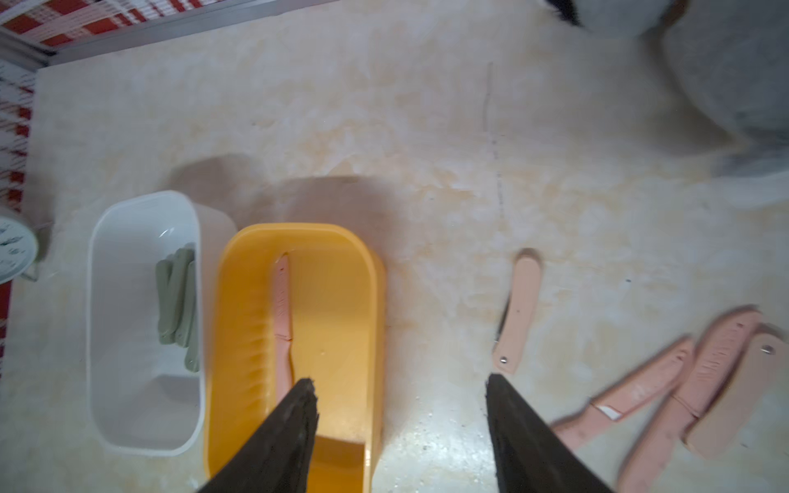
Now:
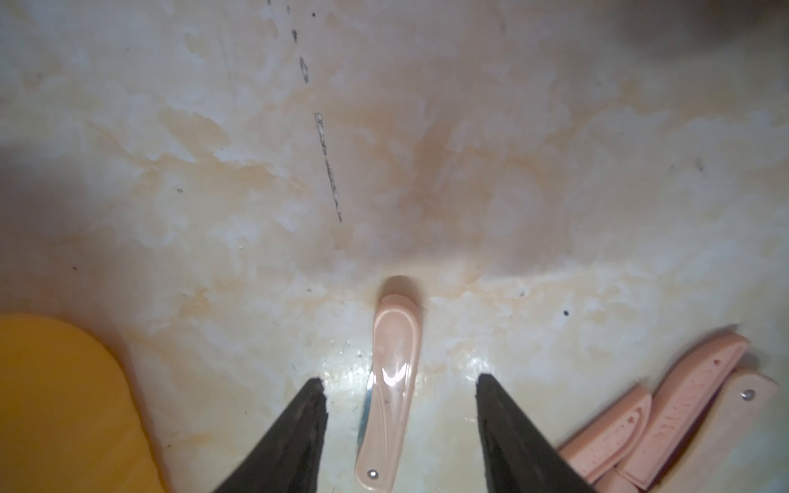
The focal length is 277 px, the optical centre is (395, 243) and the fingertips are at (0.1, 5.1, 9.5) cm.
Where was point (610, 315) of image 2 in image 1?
[659, 286]
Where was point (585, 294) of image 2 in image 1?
[640, 271]
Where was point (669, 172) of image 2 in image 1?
[687, 208]
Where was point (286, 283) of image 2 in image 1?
[470, 245]
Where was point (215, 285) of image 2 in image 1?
[436, 242]
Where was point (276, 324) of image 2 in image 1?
[461, 265]
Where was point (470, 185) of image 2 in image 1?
[569, 206]
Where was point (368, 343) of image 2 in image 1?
[508, 282]
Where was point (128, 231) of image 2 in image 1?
[404, 214]
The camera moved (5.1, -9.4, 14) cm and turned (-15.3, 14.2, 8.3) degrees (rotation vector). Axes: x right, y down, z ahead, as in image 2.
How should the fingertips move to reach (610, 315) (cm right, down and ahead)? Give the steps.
Same point in image 1: (659, 286)
Lens distortion: small
With the camera's turn undone = (659, 286) rotated by (15.3, -14.2, -8.3) degrees = (551, 182)
Disparity in y = 182 − 315 = -133 px
Pixels from centre = 182 − 243 = -61 px
Depth = (focal length × move down − pixels from centre × move ahead) / disparity = (277 × (-9.4) − (-61) × 14) / (-133) = (-2603.8 − (-854)) / (-133) = -1749.8 / (-133) = 13.2 cm
Right of the camera ≈ 10.3 cm
Down from the camera ≈ 3.2 cm
From the fingertips = (right, down, depth) − fingertips = (10.3, 3.2, 13.2) − (0.1, 5.1, 9.5) = (10.2, -1.9, 3.7) cm
Between the fingers? no
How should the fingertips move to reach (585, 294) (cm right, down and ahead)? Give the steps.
Same point in image 1: (640, 271)
Lens distortion: small
With the camera's turn undone = (640, 271) rotated by (15.3, -14.2, -8.3) degrees = (538, 171)
Disparity in y = 171 − 294 = -123 px
Pixels from centre = 171 − 243 = -72 px
Depth = (focal length × move down − pixels from centre × move ahead) / disparity = (277 × (-9.4) − (-72) × 14) / (-123) = (-2603.8 − (-1008)) / (-123) = -1595.8 / (-123) = 13.0 cm
Right of the camera = (x − centre x) × depth / focal length = (585 − 395) × 13.0 / 277 = 8.9 cm
Down from the camera = (y − centre y) × depth / focal length = (294 − 243) × 13.0 / 277 = 2.4 cm
From the fingertips = (right, down, depth) − fingertips = (8.9, 2.4, 13.0) − (0.1, 5.1, 9.5) = (8.8, -2.7, 3.5) cm
Between the fingers? no
